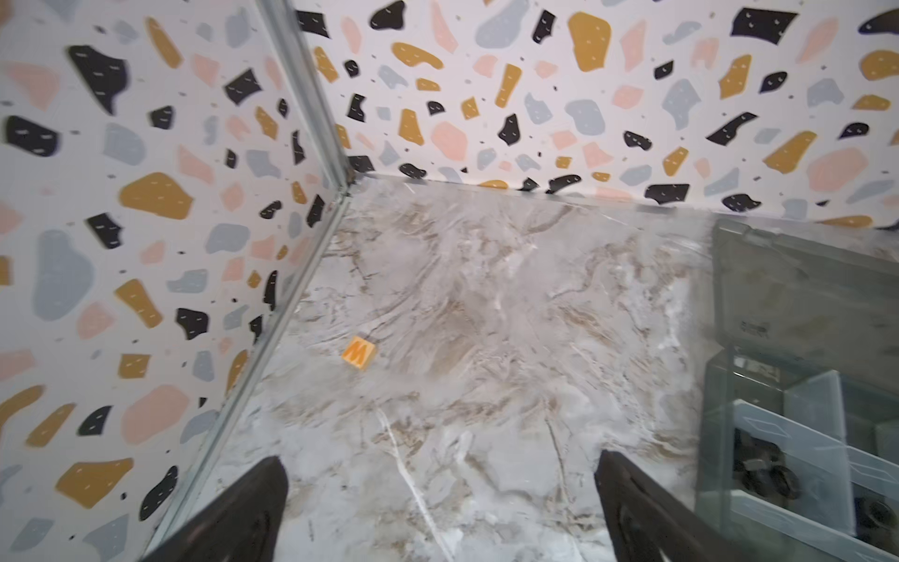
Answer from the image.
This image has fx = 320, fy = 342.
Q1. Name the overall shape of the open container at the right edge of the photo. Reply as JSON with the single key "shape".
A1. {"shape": "rectangular"}

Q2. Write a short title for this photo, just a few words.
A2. Orange cube on marbled surface

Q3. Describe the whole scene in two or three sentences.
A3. A small orange block sits on a marble-patterned surface in white, grey and brown, bordered at the left and back by white panels with a terrazzo pattern of black, mustard, pink and grey pieces. At the right is an open, see-through organiser box with dark round items in its compartments. Two dark, blurry gripper fingers reach in from the bottom of the frame.

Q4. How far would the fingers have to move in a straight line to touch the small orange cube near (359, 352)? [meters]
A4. 0.291 metres

